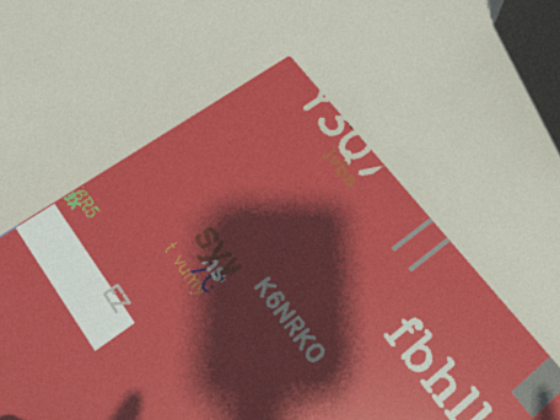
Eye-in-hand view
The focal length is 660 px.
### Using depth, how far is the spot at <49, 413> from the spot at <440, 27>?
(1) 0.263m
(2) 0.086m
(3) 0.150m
3

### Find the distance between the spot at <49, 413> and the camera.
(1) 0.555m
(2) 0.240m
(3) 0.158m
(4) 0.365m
3

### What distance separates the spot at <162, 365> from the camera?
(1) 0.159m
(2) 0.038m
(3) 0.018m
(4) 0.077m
1

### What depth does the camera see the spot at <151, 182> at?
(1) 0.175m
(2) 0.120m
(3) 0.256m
1

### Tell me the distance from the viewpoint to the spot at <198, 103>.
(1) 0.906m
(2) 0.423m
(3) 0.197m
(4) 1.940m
3

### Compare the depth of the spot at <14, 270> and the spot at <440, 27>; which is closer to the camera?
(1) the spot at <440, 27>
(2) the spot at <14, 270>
2

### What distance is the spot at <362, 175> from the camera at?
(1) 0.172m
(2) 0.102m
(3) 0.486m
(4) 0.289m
1

